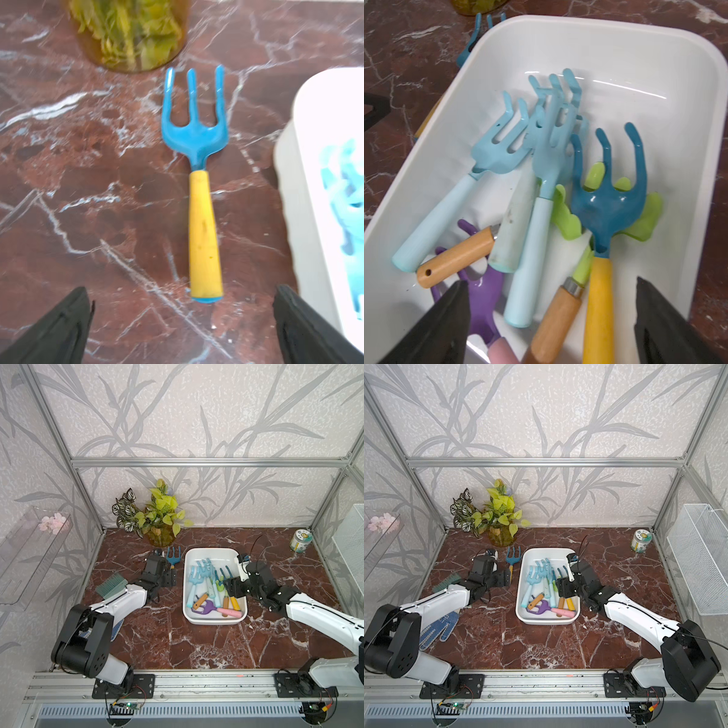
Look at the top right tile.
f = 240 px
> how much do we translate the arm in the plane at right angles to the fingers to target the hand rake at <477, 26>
119 mm to the left, 92 mm up
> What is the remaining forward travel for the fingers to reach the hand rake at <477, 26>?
~365 mm
